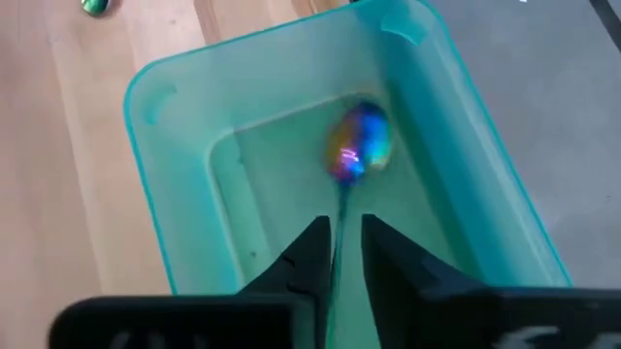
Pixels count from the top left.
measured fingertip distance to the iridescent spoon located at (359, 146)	3in.
